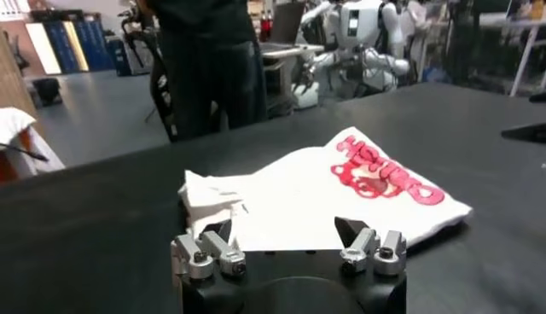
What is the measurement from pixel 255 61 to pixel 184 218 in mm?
831

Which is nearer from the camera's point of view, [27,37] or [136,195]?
[136,195]

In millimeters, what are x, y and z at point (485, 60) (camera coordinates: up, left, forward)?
(1046, -2284, 2979)

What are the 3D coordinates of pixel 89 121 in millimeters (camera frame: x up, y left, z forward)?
(420, 2146, 3239)

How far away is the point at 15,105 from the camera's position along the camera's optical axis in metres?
1.868

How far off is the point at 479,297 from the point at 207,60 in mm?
979

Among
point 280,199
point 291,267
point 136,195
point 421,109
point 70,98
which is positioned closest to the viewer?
point 291,267

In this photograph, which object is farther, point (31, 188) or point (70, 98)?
point (70, 98)

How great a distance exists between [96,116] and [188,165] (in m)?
3.607

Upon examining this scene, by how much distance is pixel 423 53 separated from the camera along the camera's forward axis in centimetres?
353.7

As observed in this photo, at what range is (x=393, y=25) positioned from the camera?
1703 millimetres

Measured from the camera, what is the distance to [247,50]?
1.017m

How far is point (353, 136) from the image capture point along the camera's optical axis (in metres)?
0.404

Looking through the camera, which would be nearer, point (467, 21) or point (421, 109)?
point (421, 109)

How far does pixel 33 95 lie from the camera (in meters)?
3.990

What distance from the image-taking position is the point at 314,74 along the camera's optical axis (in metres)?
2.064

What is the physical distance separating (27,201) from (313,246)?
415mm

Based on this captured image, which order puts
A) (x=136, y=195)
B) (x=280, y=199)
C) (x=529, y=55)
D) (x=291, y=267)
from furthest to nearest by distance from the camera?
1. (x=529, y=55)
2. (x=136, y=195)
3. (x=280, y=199)
4. (x=291, y=267)

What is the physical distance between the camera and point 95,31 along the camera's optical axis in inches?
222.60

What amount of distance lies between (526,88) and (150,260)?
3.852 metres

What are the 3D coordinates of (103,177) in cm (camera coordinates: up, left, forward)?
(-3.2, 27.2, 44.5)

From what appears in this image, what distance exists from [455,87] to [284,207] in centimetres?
69.1

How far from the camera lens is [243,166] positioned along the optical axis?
44.7 cm
